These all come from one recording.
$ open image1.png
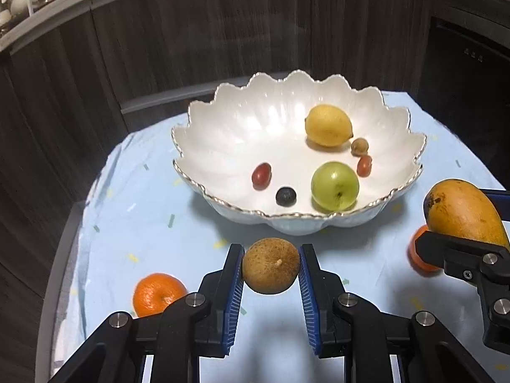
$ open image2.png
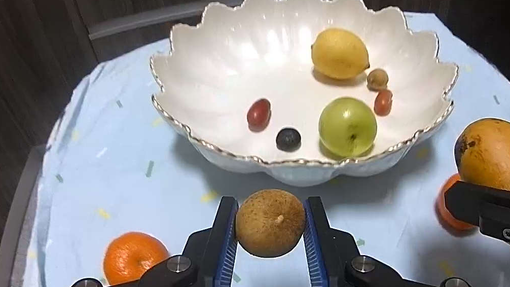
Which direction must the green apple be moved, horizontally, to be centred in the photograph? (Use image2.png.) left
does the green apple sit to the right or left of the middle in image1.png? right
